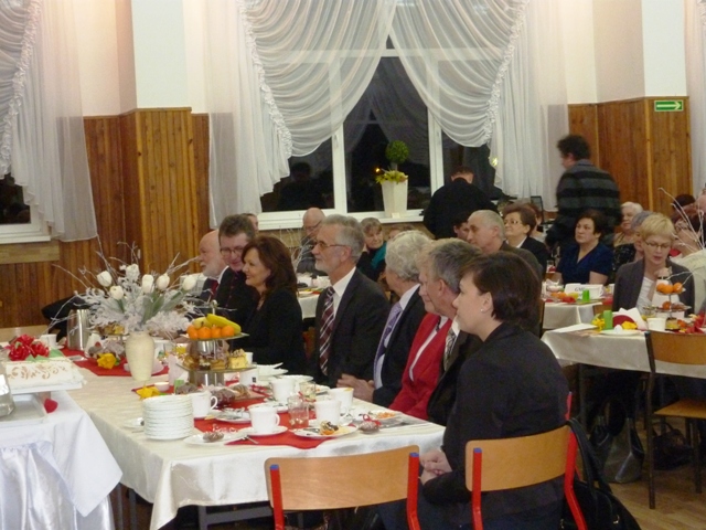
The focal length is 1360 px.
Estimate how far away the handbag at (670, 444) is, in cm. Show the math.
Edges: (666, 422), (666, 470)
True span ~ 24.8 cm
Span in pixels = 470 - 422 = 48 px
Distance = focal length * true span / span in pixels = 1360 * 24.8 / 48 = 702.7 cm
